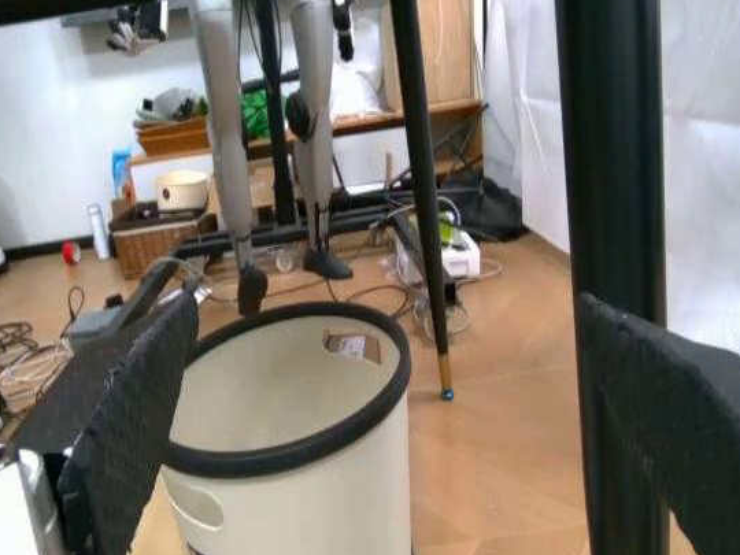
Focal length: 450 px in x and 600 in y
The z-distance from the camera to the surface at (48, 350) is 146.7 cm.
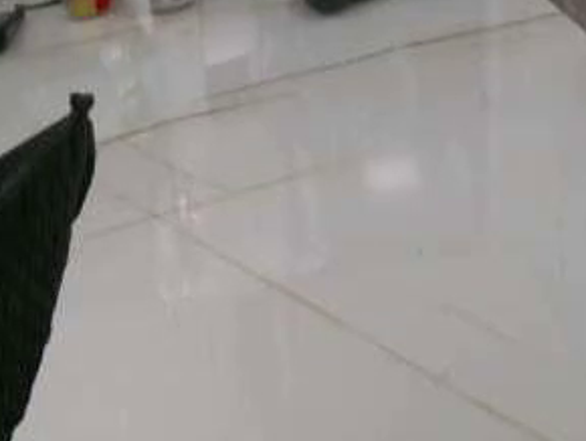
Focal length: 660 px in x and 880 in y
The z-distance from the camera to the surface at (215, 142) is 46.4 cm.
